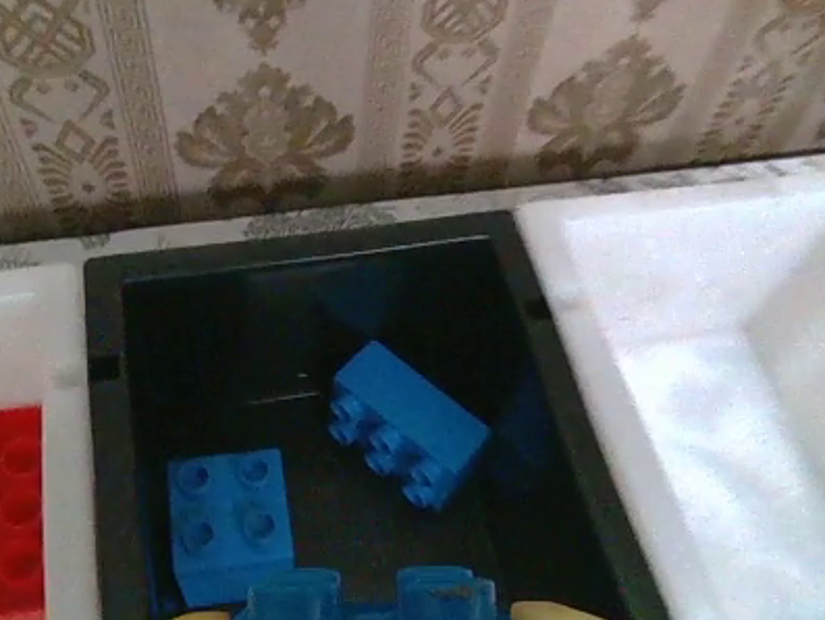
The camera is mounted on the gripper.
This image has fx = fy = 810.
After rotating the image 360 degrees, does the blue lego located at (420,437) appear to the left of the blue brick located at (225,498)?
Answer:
No
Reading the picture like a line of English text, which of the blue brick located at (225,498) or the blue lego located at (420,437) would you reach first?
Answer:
The blue brick
